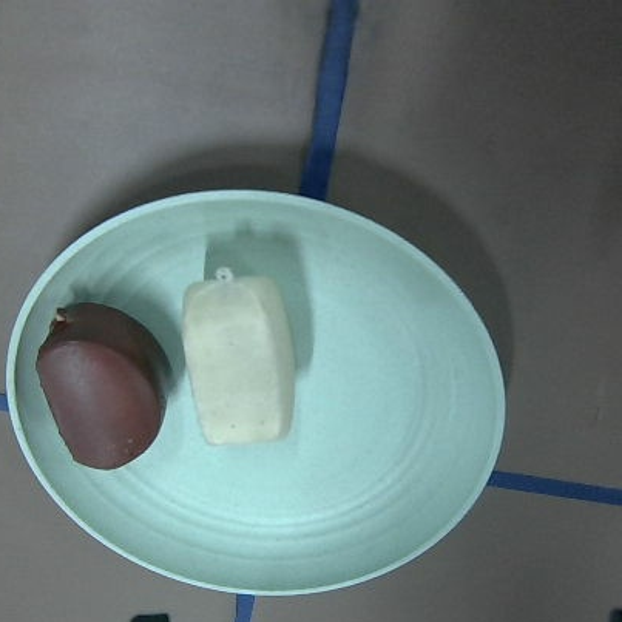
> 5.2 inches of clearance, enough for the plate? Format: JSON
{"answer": false}
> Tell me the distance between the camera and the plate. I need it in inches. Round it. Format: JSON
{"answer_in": 13}
